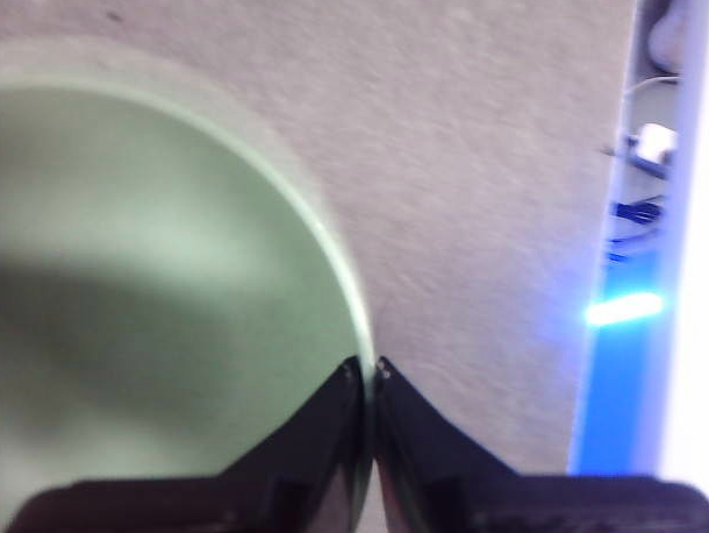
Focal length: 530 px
I want to know how far the surface at (295, 185) is from the surface at (500, 271). Report lengths in cm. Just the number.
=> 11
Which has more distance from the camera: the surface at (554, 485) or the surface at (500, 271)?
=> surface at (500, 271)
Distance, the surface at (100, 69) to the surface at (294, 89) (cm)? Just the number.
=> 9
So which is further, the surface at (294, 89) or the surface at (80, 379)?
=> surface at (294, 89)
What's the distance from my viewpoint to the surface at (295, 185) (cm)? Just the number.
=> 25
